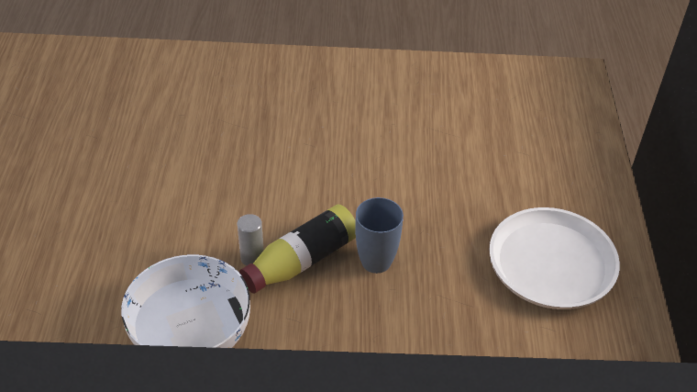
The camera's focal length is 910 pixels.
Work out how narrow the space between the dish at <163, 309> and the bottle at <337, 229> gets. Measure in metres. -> Around 0.007 meters
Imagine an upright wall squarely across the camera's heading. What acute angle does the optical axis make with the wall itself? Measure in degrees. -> Around 44°
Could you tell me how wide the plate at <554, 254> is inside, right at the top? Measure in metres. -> Around 0.139 meters
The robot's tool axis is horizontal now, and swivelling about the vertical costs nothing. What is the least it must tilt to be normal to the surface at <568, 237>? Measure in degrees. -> Around 90°
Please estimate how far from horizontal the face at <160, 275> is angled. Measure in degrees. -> Around 77°
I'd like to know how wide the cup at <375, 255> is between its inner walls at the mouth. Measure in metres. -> Around 0.049 meters
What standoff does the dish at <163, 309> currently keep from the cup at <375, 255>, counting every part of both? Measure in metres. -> Around 0.129 meters
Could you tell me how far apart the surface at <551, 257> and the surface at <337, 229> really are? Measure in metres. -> Around 0.249 meters
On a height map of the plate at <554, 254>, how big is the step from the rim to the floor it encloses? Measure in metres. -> Around 0.013 meters
